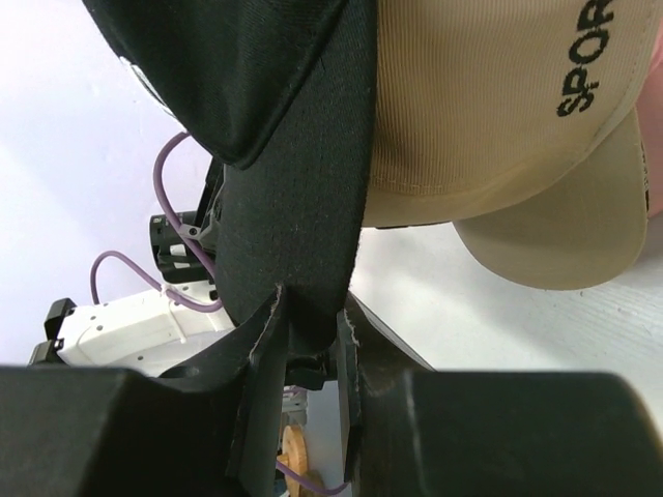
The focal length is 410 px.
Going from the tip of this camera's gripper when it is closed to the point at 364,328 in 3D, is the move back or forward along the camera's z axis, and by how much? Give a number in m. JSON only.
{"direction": "back", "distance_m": 0.045}

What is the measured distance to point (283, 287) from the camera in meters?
0.144

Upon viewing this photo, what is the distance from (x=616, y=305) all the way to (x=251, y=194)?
9.16 inches

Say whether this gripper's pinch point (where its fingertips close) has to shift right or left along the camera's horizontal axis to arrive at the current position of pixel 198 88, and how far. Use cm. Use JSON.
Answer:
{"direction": "left", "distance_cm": 3.5}

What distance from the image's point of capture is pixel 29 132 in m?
0.680

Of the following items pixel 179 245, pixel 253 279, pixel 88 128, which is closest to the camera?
pixel 253 279

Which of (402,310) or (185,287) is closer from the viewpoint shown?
(185,287)

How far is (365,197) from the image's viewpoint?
12.1cm

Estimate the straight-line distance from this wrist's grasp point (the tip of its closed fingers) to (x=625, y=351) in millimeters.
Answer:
208

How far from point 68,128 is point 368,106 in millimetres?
769

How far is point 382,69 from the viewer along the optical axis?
0.398 ft

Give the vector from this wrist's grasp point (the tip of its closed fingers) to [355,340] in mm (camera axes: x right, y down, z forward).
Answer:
(12, 4, -54)

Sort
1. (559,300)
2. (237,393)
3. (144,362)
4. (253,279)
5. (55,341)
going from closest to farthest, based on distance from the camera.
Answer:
(237,393)
(253,279)
(559,300)
(55,341)
(144,362)

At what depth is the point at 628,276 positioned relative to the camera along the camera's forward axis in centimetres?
23.9

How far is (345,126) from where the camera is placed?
0.368 ft

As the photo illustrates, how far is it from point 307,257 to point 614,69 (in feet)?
0.371

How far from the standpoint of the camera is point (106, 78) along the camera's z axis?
2.258 feet

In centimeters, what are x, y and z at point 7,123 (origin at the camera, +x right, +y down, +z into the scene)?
(-54.0, -21.8, 66.8)

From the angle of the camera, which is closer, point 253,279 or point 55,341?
point 253,279

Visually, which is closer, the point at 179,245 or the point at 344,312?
the point at 344,312

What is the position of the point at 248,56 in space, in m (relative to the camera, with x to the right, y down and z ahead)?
(-0.023, -0.055, 0.112)

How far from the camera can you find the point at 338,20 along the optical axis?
3.91 inches

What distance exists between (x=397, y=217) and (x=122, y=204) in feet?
2.377

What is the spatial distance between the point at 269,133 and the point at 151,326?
15.04 inches

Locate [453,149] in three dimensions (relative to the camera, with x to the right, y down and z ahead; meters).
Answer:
(0.042, -0.036, 0.139)

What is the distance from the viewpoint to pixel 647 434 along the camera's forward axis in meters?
0.031

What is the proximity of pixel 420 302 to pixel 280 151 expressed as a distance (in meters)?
0.364
